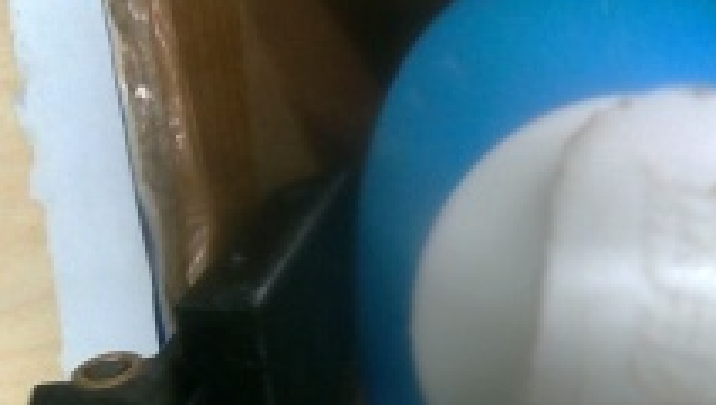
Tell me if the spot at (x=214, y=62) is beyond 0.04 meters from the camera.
Yes
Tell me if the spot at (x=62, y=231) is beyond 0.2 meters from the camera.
Yes
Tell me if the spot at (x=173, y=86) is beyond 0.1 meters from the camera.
No
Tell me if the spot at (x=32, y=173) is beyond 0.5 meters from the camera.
No
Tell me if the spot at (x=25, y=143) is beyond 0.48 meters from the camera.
No
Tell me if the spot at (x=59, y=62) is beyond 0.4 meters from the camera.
No
